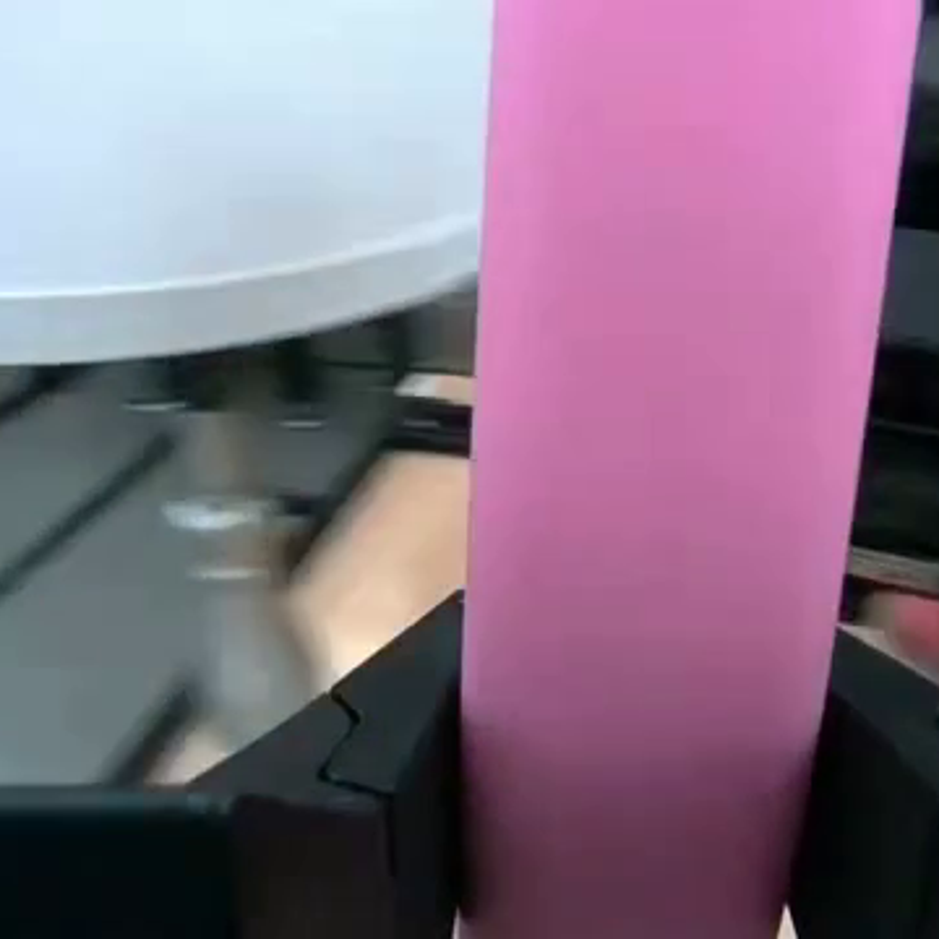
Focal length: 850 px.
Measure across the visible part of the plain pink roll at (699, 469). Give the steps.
True size: about 2.9 cm
Opposite edges: (476, 457), (854, 478)
Size in the image = sqrt((854 - 476)^2 + (478 - 457)^2) = 379 px
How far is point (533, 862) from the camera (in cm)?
7.4
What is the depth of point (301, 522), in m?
0.736
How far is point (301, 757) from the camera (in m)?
0.062
